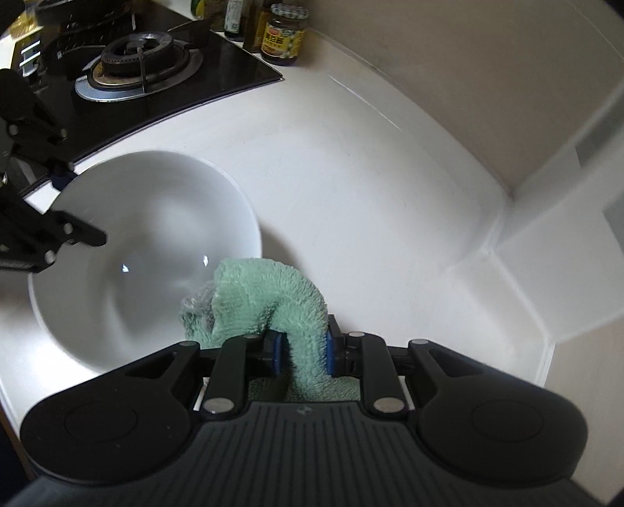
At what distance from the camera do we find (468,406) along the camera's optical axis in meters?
0.05

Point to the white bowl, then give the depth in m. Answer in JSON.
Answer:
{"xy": [133, 250], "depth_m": 0.196}

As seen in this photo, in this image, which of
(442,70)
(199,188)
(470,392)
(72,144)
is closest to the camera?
(470,392)

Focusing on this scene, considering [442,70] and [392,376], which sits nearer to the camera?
[392,376]

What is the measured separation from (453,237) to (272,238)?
22.2 cm

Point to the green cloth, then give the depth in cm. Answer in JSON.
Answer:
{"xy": [273, 296], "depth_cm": 11.2}

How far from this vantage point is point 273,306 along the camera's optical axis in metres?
0.11

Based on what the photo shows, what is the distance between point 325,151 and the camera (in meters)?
0.32

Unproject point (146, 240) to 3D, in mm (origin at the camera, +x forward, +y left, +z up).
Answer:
(199, 122, 11)

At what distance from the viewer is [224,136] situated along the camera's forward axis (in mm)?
293

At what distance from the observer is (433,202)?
0.34 metres

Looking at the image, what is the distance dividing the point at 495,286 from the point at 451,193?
140 millimetres

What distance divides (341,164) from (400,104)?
0.569ft

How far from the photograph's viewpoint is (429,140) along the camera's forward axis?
0.38 meters

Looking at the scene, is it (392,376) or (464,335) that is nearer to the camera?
(392,376)

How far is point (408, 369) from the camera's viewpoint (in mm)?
81

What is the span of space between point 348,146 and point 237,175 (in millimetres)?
143

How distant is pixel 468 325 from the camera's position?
0.915 ft

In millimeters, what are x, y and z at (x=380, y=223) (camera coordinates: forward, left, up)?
(298, -80, 33)

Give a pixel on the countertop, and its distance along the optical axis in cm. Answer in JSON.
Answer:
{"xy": [371, 176], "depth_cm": 32.3}
